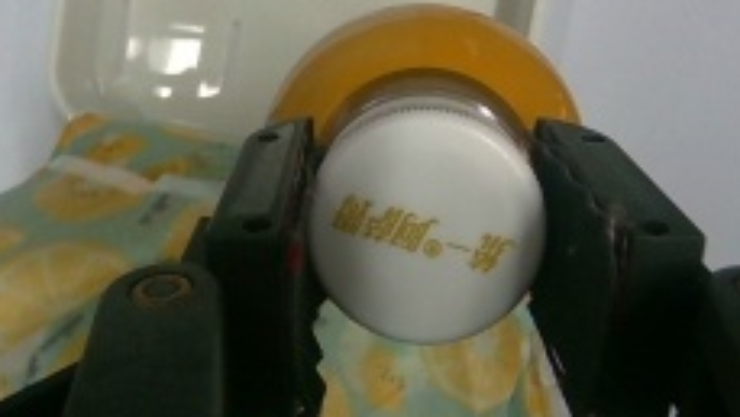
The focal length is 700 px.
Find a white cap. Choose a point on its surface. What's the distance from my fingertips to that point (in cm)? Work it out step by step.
Where the fingertips would meet: pixel (418, 202), depth ≈ 11.4 cm
White cap: pixel (428, 205), depth ≈ 9.0 cm
Ahead = object depth − fingertip depth = 9.0 − 11.4 = -2.4 cm
Right of the fingertips ≈ -0.1 cm
Down from the fingertips ≈ -0.1 cm
Straight-line distance = √(ahead² + right² + down²) = √((-2.4)² + (-0.1)² + (-0.1)²) = 2.4 cm
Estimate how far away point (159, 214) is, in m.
0.230
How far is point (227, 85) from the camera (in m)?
0.338
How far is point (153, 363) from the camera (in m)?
0.062
